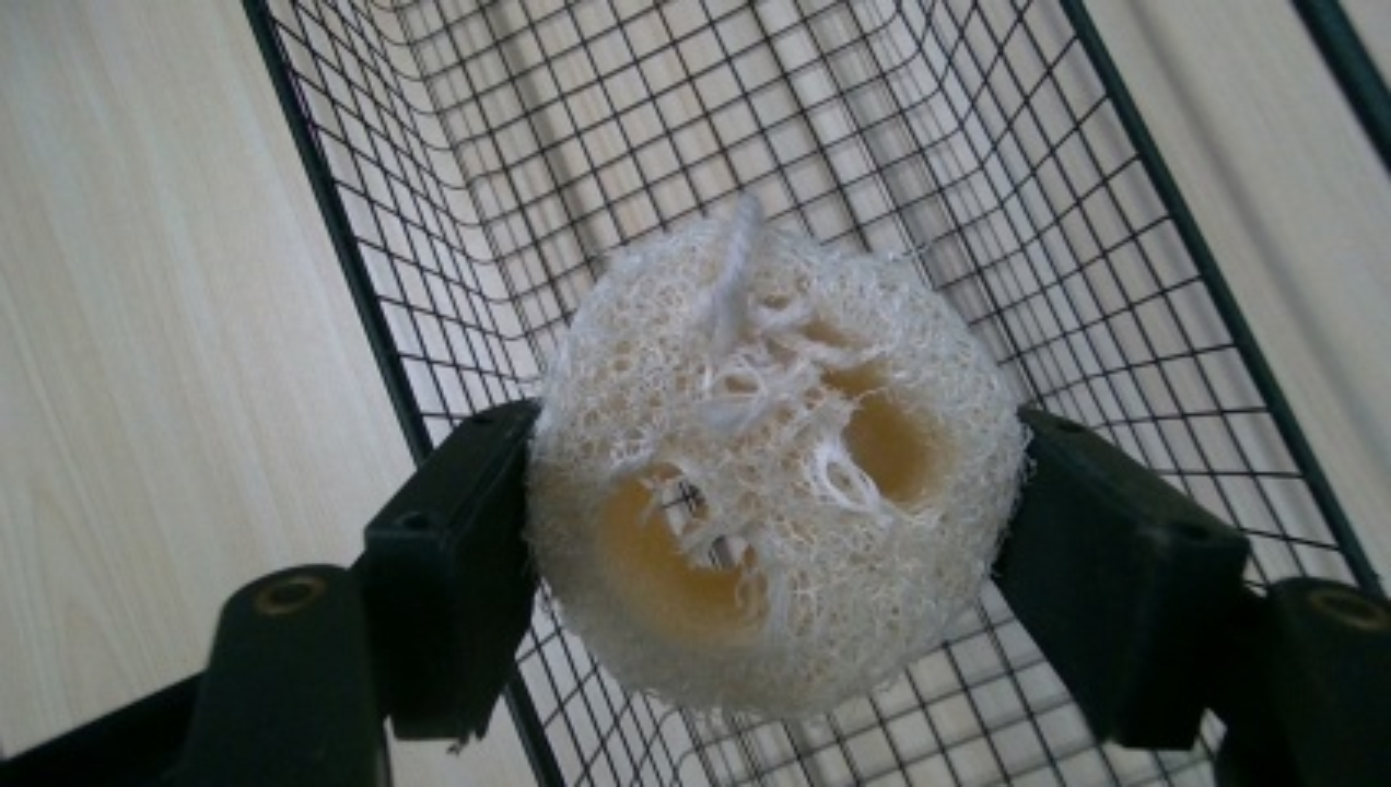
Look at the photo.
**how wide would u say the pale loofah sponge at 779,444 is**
Roughly 50 millimeters.

